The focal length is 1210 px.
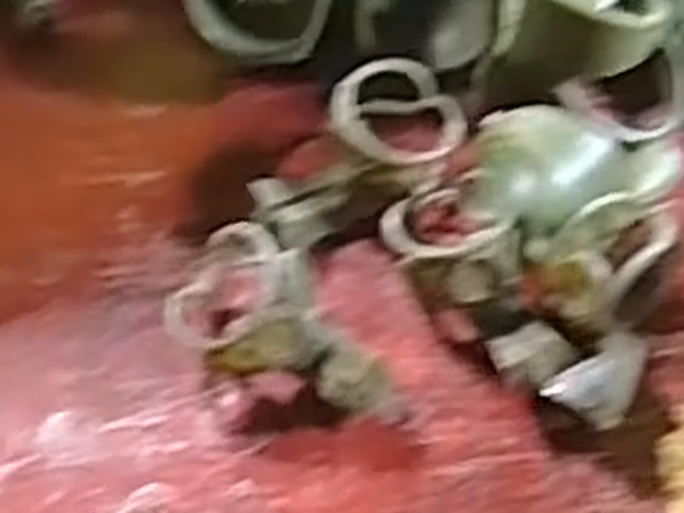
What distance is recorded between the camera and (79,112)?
0.736 ft

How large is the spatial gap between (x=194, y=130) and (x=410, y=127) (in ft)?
0.129

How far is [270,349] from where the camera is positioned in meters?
0.186

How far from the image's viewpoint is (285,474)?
0.189 meters

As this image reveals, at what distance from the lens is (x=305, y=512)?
7.30 inches

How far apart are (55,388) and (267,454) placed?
37 millimetres

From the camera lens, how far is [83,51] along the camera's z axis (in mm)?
233

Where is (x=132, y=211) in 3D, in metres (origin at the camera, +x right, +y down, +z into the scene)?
(-0.037, -0.008, 0.213)

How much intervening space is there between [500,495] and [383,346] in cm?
3.1

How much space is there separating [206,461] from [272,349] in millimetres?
21

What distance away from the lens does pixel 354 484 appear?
0.188 meters

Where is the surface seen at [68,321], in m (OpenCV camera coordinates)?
(-0.047, 0.011, 0.202)

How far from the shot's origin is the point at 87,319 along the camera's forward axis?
0.665ft

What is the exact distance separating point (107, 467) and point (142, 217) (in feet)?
0.153

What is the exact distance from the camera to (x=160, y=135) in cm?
22.1

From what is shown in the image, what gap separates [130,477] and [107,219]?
0.159 ft

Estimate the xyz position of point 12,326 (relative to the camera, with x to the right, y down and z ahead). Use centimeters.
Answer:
(-5.6, 1.2, 20.3)

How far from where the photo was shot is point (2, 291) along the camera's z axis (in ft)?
0.674
